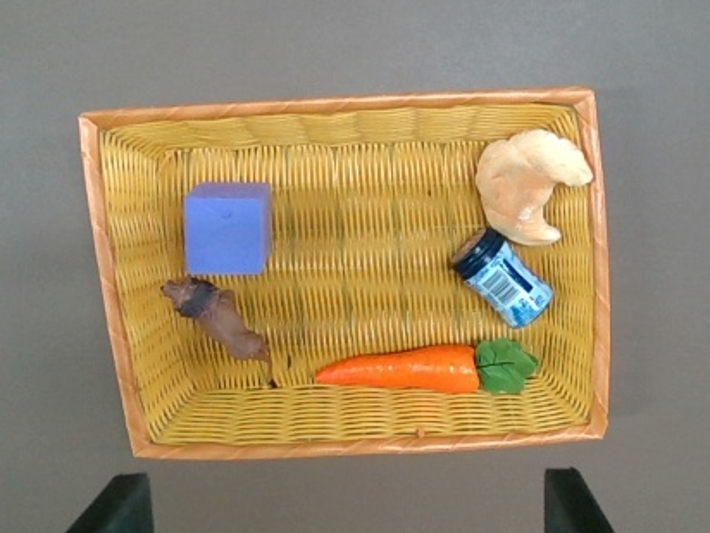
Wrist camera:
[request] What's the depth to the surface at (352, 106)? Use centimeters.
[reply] 49.7 cm.
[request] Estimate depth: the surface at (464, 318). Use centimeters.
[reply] 58.2 cm.
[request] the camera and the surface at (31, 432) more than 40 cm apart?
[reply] Yes.
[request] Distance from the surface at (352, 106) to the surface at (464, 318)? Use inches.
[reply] 8.3 in.
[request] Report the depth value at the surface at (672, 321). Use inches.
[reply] 22.8 in.
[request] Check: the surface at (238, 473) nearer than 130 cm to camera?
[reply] Yes.
